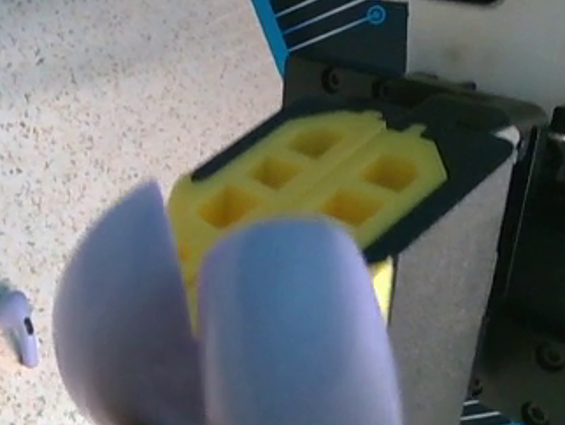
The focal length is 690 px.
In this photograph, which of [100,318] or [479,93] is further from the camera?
[479,93]

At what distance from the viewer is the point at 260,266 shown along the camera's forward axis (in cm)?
7.6

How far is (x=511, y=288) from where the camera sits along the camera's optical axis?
0.145 m

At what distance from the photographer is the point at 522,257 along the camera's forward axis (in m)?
0.142

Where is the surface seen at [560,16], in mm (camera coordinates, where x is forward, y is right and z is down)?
(138, 57, -40)

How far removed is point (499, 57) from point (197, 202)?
76 mm

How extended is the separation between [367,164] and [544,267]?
4.6cm

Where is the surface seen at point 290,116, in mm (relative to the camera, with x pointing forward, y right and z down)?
(143, 2, -20)

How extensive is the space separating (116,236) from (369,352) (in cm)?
3.5

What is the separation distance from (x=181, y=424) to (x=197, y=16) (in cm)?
47.2

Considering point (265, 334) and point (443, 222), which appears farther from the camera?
point (443, 222)

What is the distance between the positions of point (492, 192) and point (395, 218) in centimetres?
2.0

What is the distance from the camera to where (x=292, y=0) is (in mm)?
682

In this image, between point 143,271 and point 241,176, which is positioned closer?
point 143,271

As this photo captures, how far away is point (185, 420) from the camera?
0.281 feet

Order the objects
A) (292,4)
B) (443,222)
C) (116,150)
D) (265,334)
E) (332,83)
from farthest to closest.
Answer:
(292,4) → (116,150) → (332,83) → (443,222) → (265,334)

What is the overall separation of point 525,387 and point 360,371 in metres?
0.088

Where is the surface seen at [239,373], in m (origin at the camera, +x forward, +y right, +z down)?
(0.071, -0.004, 0.017)

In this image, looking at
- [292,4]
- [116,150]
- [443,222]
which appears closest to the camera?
[443,222]

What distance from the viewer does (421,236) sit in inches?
4.14

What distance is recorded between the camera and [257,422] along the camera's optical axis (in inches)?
2.75

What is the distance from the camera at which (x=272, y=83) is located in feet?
2.020

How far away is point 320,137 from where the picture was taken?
13.6 cm
